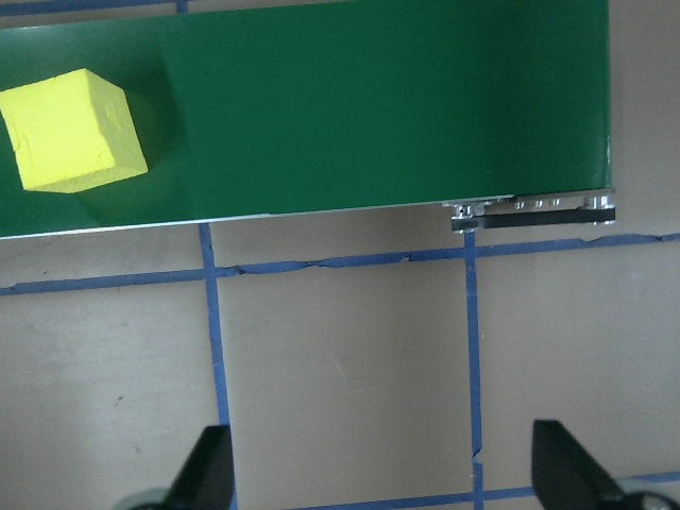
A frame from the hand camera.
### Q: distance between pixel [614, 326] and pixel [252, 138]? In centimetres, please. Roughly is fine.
38 centimeters

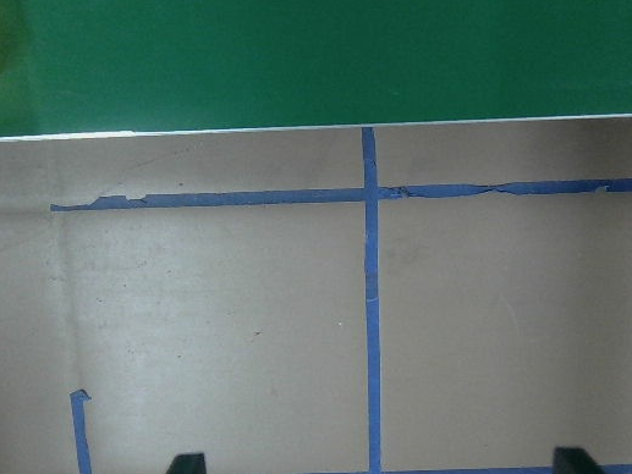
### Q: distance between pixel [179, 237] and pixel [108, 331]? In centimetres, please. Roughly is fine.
10 centimeters

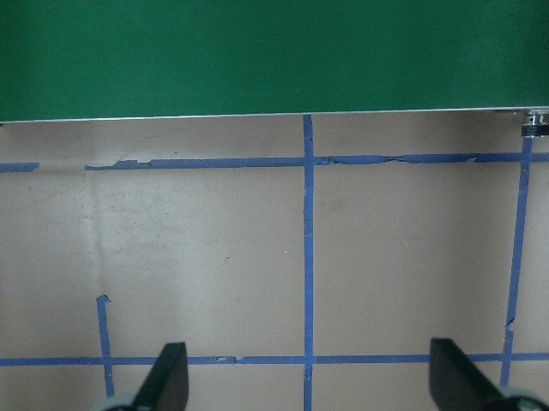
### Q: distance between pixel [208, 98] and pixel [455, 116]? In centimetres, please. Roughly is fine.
27 centimeters

